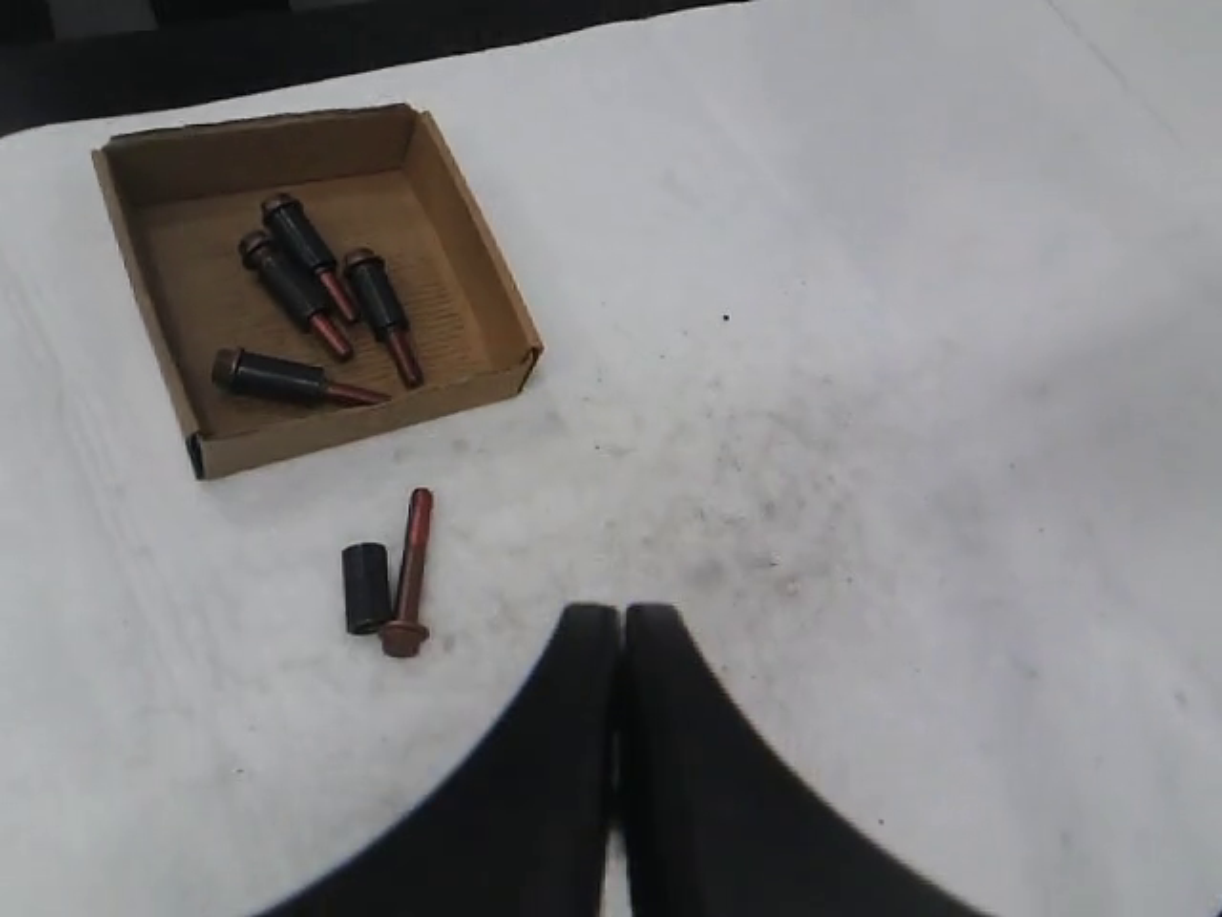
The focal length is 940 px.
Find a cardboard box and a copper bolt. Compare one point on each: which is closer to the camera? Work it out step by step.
Cardboard box: pixel (375, 176), depth ≈ 49.5 cm
Copper bolt: pixel (401, 635), depth ≈ 37.4 cm
Comparison: 37.4 < 49.5
Closer: copper bolt
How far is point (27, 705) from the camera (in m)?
0.340
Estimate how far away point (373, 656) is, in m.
0.382
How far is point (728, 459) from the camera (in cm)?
47.7
